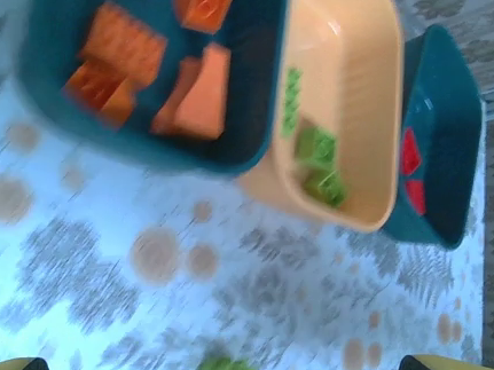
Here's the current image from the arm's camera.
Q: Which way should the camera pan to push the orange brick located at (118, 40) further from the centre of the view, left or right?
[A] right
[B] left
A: [A] right
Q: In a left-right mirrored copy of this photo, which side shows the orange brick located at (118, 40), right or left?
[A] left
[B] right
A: [B] right
